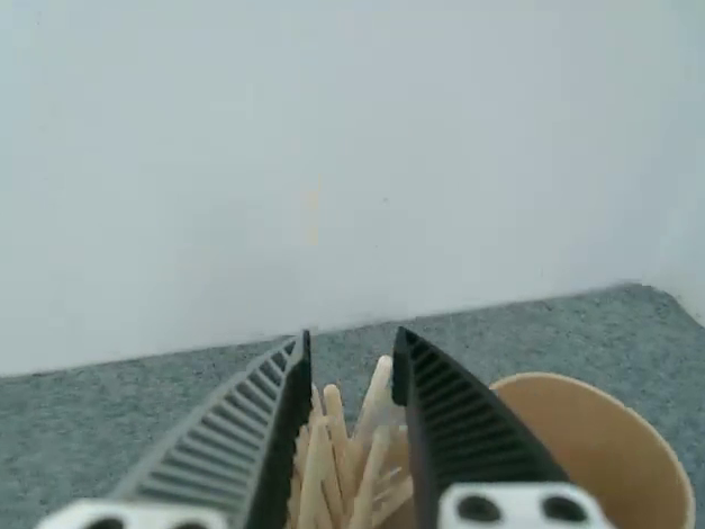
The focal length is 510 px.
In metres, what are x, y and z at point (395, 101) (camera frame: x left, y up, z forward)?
(-0.031, 0.118, 0.370)

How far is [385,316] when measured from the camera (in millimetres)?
507

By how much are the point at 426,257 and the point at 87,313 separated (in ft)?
0.949

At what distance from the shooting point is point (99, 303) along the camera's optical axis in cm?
37.2

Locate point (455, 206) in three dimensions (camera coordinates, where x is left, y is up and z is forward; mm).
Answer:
(-93, 52, 457)

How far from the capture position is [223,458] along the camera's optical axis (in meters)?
0.083

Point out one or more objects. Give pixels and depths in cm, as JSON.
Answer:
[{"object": "plain pale wall", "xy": [331, 141], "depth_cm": 36.7}]

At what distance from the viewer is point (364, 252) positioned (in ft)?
1.466

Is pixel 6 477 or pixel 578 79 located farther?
pixel 578 79

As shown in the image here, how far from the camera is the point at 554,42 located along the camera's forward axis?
1.297ft

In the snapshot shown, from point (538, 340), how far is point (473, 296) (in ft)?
0.255

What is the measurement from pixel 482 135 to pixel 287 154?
0.169 m

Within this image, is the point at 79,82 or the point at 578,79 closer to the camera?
the point at 79,82

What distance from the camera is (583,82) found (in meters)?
0.430

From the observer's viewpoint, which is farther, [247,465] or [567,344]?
[567,344]

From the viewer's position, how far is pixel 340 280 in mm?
455

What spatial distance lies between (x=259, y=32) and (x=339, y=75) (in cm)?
6.1

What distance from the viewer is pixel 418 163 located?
1.355 feet
